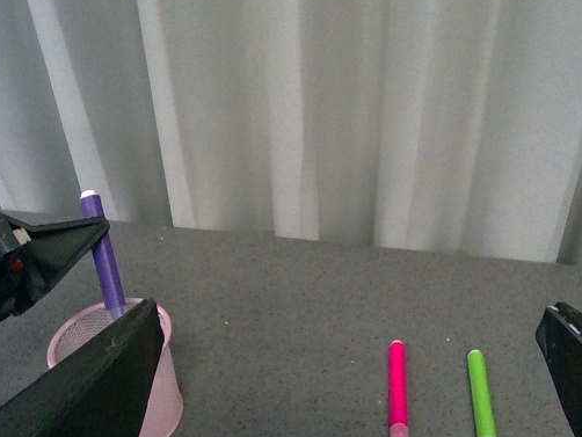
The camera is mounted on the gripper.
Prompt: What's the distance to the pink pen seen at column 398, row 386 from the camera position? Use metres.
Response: 0.42 m

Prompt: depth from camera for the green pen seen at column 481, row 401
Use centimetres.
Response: 40 cm

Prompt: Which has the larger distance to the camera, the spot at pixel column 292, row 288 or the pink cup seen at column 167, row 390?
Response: The spot at pixel column 292, row 288

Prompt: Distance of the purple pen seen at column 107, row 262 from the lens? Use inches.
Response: 14 in

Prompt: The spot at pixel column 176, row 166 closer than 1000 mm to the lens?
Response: Yes

